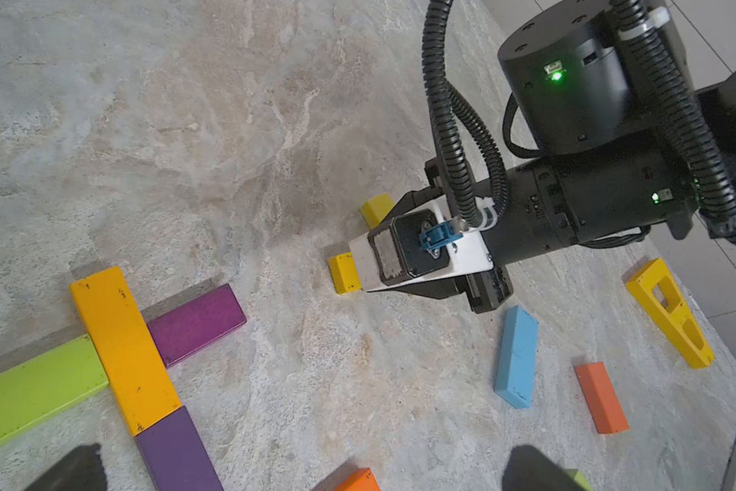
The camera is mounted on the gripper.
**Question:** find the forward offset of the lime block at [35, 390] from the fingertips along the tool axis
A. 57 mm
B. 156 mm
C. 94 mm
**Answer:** C

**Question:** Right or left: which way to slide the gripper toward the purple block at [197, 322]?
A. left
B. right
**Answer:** A

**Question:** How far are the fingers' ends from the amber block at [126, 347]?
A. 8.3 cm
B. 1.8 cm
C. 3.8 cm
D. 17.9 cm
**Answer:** D

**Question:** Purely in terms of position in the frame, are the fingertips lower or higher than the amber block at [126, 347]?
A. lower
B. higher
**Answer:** A

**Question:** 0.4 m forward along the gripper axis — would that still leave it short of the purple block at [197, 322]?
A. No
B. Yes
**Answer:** A

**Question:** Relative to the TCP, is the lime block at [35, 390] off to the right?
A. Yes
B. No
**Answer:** B

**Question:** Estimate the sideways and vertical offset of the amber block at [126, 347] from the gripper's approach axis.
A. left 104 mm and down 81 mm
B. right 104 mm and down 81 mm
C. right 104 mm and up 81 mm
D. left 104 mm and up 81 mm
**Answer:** A

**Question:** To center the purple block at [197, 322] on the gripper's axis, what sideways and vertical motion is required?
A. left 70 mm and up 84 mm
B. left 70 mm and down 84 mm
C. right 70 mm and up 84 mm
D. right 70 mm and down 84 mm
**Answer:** B

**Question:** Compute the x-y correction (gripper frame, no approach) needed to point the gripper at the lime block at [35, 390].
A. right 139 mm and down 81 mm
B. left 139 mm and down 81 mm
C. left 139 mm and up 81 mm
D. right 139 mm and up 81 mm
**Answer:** B

